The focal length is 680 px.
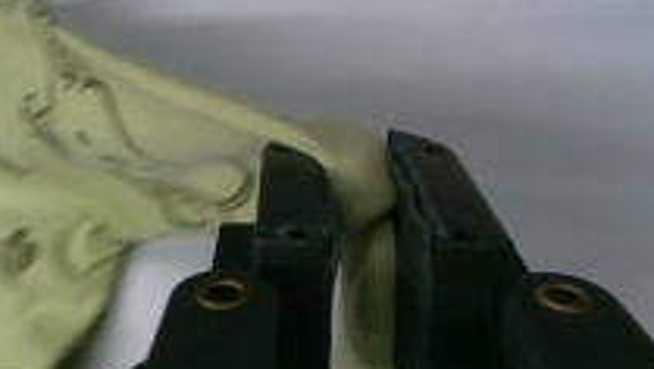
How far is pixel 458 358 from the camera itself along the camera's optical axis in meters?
0.085

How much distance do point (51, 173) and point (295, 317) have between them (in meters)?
0.225

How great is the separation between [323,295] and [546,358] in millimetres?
27

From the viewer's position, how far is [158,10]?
301mm

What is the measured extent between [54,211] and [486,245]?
0.224 m

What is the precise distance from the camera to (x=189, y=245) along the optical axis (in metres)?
0.239

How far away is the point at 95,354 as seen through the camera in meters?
0.240

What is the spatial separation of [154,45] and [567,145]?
18.6cm

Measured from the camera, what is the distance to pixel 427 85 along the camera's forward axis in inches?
8.29

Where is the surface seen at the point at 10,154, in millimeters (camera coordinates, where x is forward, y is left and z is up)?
(297, 142, 13)

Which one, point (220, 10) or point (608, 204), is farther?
point (220, 10)

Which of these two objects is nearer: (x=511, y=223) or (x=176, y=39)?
(x=511, y=223)

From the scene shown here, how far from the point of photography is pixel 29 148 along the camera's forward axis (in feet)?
0.942

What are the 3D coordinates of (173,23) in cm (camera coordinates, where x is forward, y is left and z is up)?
(29.2, 6.8, 7.1)

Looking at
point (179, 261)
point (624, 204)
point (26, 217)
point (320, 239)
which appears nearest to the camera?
point (320, 239)

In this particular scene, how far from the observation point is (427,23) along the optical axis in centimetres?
22.0

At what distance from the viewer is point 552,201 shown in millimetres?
178

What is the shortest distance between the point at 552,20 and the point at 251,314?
15.6cm

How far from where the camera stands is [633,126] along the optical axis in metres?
0.174

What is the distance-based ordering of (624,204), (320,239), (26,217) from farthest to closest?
(26,217) → (624,204) → (320,239)

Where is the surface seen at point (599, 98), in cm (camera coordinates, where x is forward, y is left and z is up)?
(18.2, -7.1, 2.3)

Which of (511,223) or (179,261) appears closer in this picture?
(511,223)

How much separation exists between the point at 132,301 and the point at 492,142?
0.444 feet
